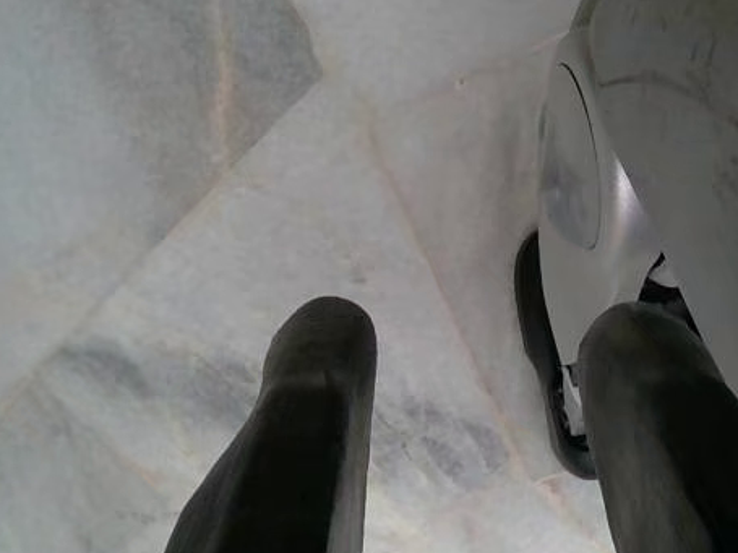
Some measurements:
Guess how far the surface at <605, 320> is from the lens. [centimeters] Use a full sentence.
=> Along the camera's viewing axis, the surface at <605, 320> is 9.9 centimeters out.
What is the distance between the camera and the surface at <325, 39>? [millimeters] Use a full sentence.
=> The distance from the camera to the surface at <325, 39> is 520 millimeters.
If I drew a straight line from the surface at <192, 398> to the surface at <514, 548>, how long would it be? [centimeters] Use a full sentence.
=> As the crow flies, the surface at <192, 398> to the surface at <514, 548> is 30.4 centimeters.
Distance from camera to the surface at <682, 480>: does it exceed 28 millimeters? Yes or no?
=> yes
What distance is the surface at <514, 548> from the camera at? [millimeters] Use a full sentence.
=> The estimated depth of the surface at <514, 548> from the camera is 532 millimeters.
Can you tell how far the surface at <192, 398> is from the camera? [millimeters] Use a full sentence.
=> Measured from the camera, the surface at <192, 398> is 573 millimeters away.
